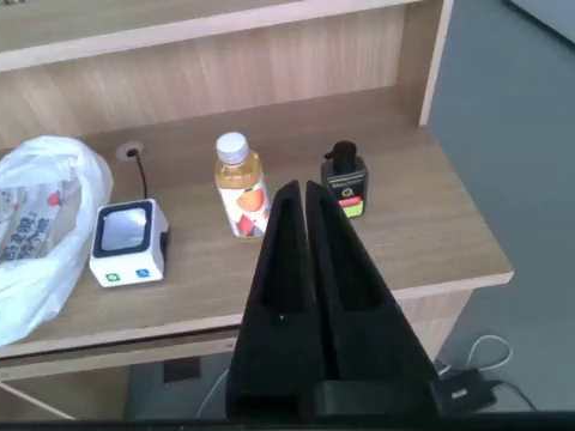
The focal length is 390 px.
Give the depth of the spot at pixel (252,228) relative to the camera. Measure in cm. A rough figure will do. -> 56
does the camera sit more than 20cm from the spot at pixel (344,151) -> Yes.
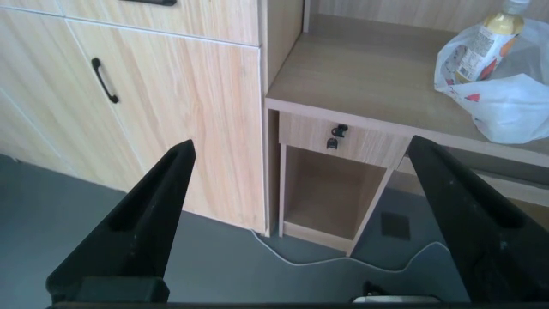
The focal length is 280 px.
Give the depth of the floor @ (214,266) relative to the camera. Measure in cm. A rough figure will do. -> 97
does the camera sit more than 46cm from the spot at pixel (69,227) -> Yes.
